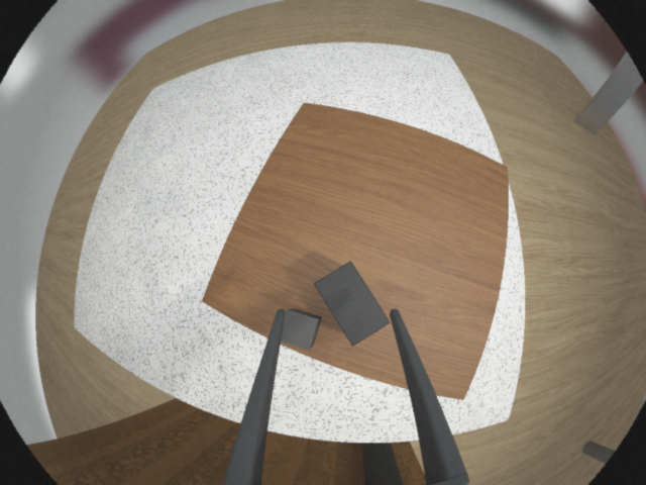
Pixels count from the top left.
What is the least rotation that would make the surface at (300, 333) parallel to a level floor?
0 degrees
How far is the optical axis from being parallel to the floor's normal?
16 degrees
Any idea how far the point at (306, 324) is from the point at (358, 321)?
56 millimetres
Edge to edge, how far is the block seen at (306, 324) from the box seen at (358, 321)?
16 millimetres
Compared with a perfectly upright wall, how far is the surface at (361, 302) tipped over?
90 degrees
